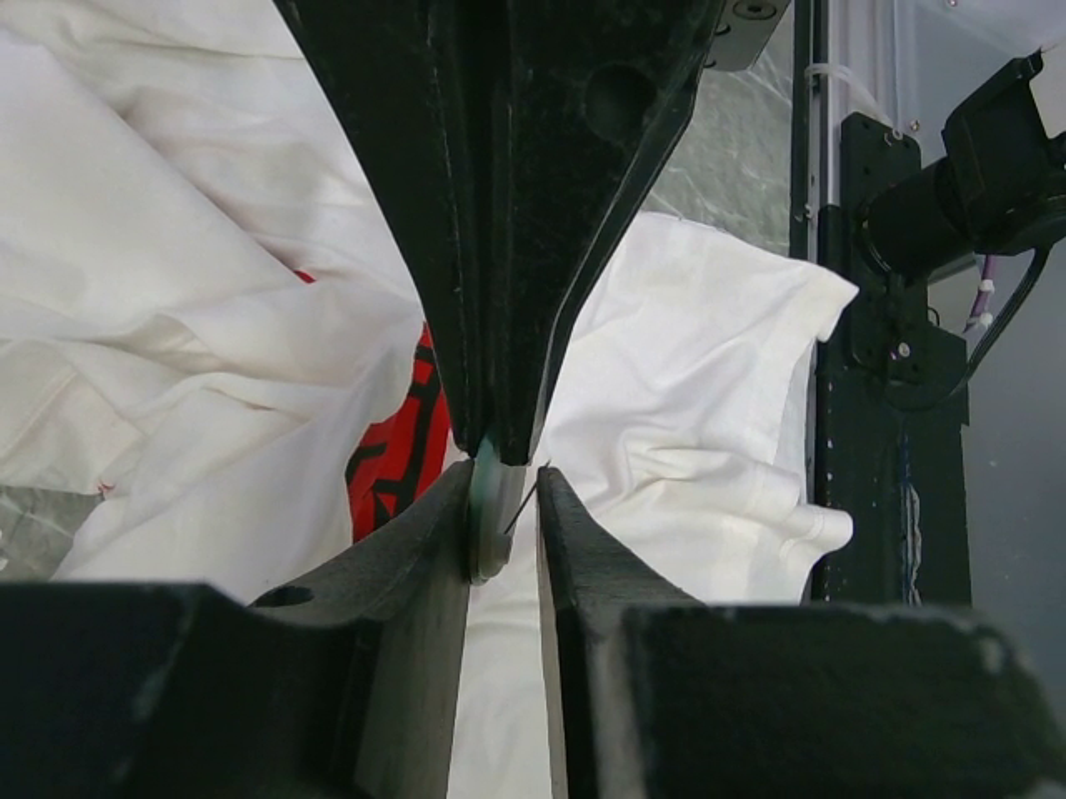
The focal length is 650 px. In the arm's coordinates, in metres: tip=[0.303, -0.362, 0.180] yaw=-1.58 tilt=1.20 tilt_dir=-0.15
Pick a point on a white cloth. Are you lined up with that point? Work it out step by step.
White cloth: at (175, 373)
Spot straight below the gripper: (402, 537)
Error right in the picture ≈ -0.092 m
Error up in the picture ≈ 0.050 m
Picture right, in the arm's axes = (cos(yaw), sin(yaw)) = (cos(-1.58), sin(-1.58)) = (-0.009, -1.000)
Picture up, in the arm's axes = (-sin(yaw), cos(yaw)) = (1.000, -0.009)
Move = error right * picture right + error up * picture up = -0.092 * (-0.009, -1.000) + 0.050 * (1.000, -0.009) = (0.051, 0.092) m
Target = tip + move = (0.303, -0.362) + (0.051, 0.092) = (0.354, -0.270) m
Length of the move = sqrt(0.051^2 + 0.092^2) = 0.105 m
Lined up (within 0.02 m)? 0.105 >= 0.02, so no
